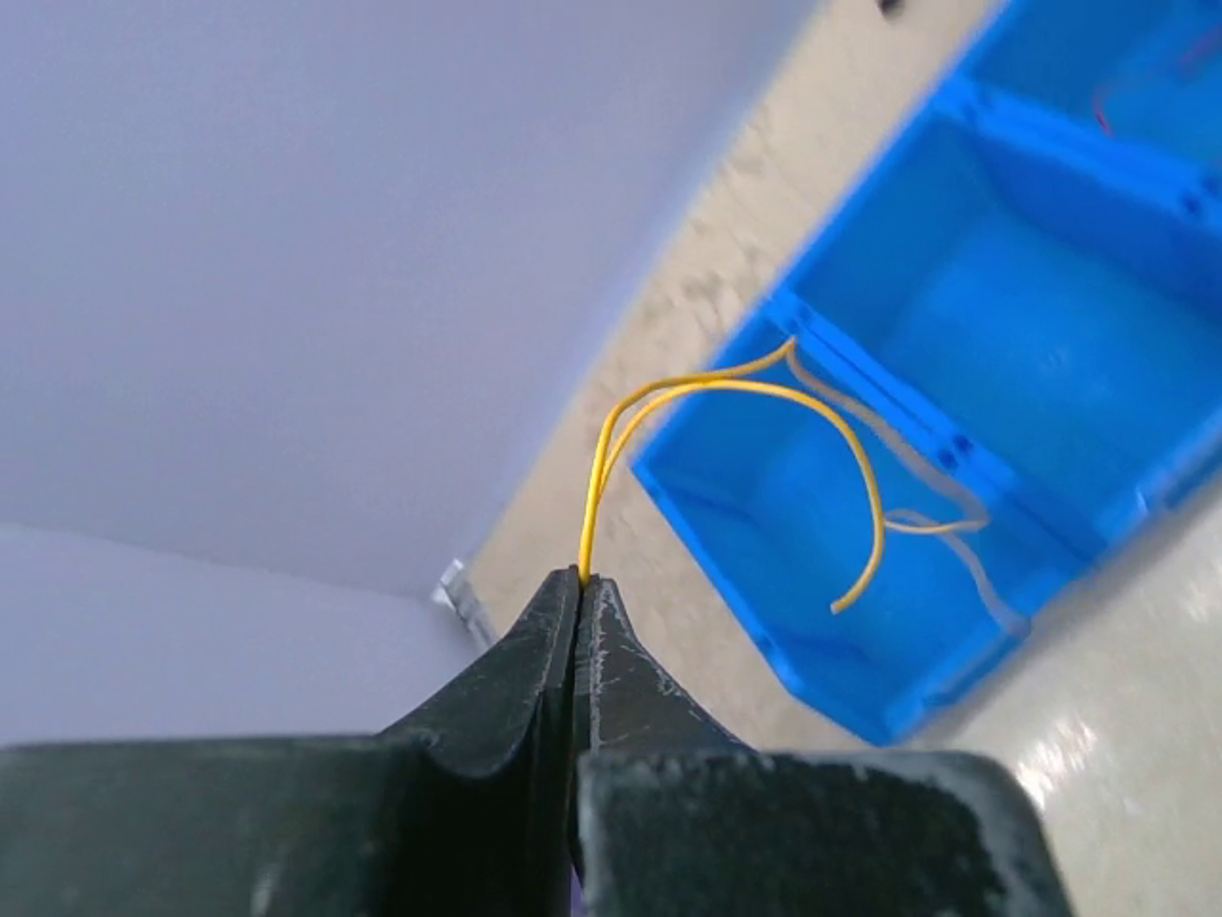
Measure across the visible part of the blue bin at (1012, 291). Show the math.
Actual size ≈ 24.4 cm
Edge pixels: (838, 213), (1183, 497)
Apparent size = sqrt((1183 - 838)^2 + (497 - 213)^2) = 447 px
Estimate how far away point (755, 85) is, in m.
0.712
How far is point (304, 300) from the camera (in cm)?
62.8
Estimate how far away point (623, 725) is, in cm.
7.7
